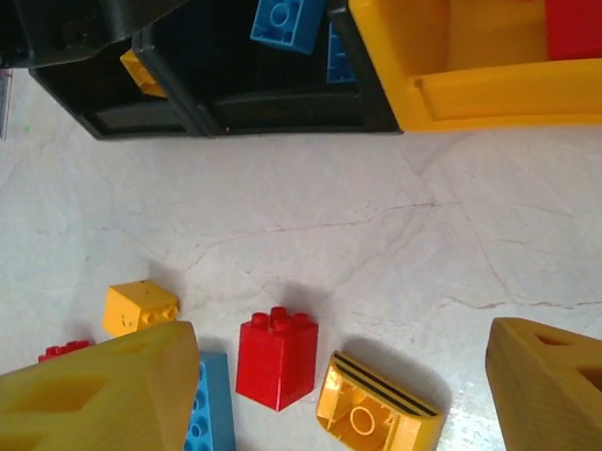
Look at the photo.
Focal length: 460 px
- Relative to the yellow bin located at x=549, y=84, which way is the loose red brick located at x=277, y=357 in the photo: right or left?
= left
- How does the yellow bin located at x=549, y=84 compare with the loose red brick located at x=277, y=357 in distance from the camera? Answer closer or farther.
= closer
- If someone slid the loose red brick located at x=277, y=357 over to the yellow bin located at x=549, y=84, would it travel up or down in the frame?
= up
